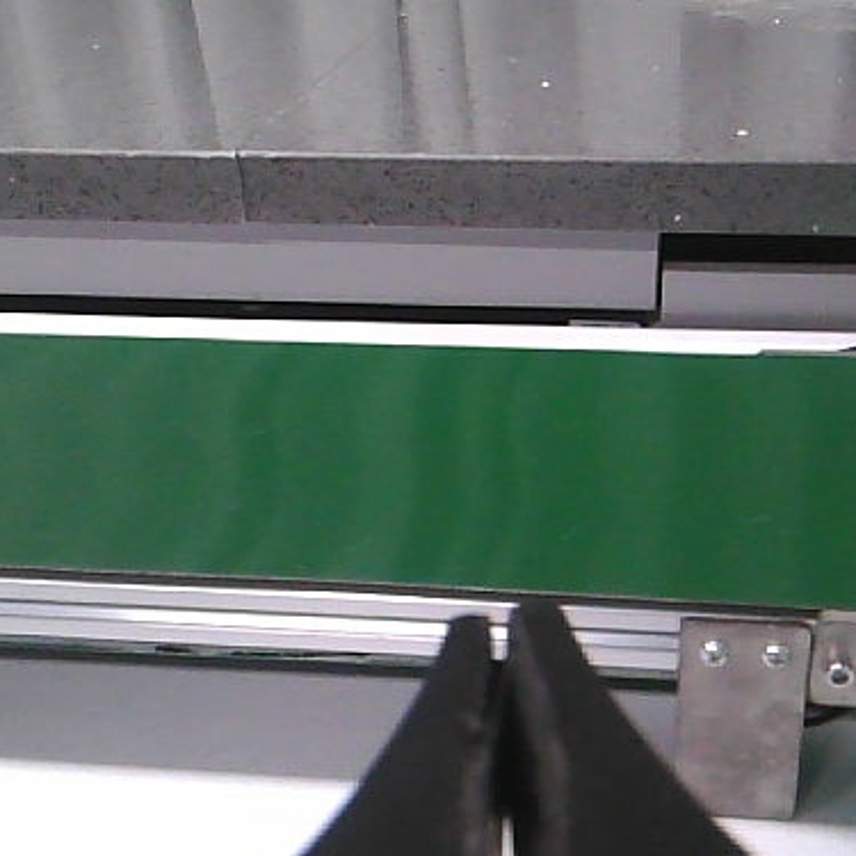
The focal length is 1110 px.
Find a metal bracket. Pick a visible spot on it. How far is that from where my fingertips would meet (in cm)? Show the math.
Where the fingertips would meet: at (517, 695), depth ≈ 11.7 cm
Metal bracket: at (743, 667), depth ≈ 28.8 cm
Ahead = object depth − fingertip depth = 28.8 − 11.7 = 17.1 cm
Right of the fingertips ≈ 5.9 cm
Down from the fingertips ≈ 3.9 cm
Total distance = √(ahead² + right² + down²) = √(17.1² + 5.9² + 3.9²) = 18.5 cm
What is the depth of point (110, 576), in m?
0.309
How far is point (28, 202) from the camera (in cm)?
60.0
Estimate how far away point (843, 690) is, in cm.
28.4
